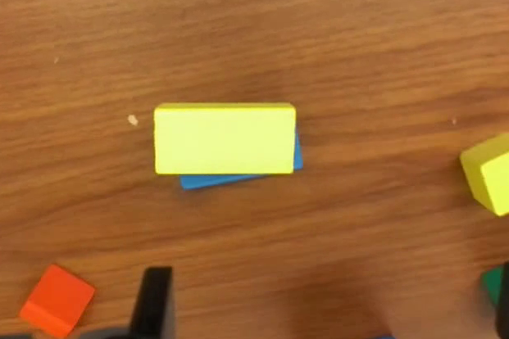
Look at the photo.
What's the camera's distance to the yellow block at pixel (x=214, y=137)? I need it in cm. 26.5 cm
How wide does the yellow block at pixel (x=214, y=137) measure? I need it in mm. 31 mm
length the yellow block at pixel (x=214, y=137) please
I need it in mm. 62 mm
